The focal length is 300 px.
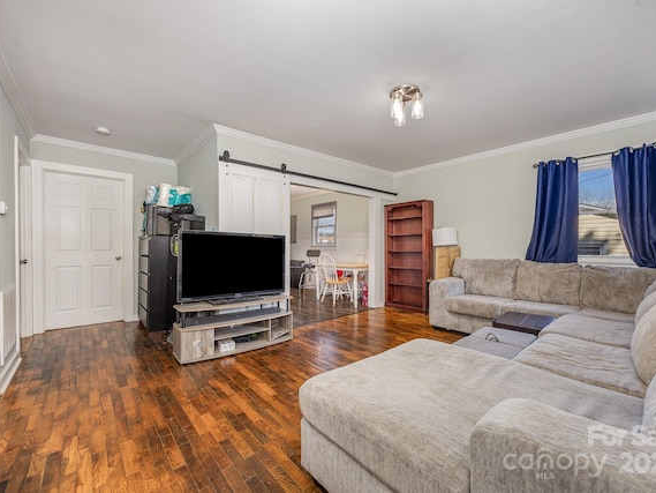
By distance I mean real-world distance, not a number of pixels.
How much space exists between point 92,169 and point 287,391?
12.9ft

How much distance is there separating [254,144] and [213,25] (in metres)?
1.85

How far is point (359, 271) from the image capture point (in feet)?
19.8

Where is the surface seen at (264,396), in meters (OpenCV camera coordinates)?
(-0.45, 1.08, 2.21)

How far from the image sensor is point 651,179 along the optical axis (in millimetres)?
3014

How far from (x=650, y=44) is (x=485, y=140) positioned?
1.87 meters

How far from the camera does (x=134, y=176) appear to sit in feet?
14.5

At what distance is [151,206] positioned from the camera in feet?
12.9

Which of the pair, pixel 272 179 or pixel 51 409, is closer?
pixel 51 409

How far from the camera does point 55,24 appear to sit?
1.93 metres

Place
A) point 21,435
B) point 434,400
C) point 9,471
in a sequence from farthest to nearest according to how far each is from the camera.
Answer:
point 21,435 → point 9,471 → point 434,400

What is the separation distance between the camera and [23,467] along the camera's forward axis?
155 cm

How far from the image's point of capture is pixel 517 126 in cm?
340

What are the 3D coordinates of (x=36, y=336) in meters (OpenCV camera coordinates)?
(-3.40, 1.05, 3.68)

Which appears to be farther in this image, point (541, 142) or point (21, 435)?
point (541, 142)

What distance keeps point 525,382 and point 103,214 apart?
16.6 ft

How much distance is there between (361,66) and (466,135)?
202 centimetres

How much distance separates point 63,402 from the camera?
2.17m

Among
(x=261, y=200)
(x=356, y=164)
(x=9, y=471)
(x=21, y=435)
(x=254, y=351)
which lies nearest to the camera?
(x=9, y=471)

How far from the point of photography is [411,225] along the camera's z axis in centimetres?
527

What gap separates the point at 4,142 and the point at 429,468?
12.0ft

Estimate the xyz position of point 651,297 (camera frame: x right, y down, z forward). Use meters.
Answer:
(2.29, 0.36, 2.07)
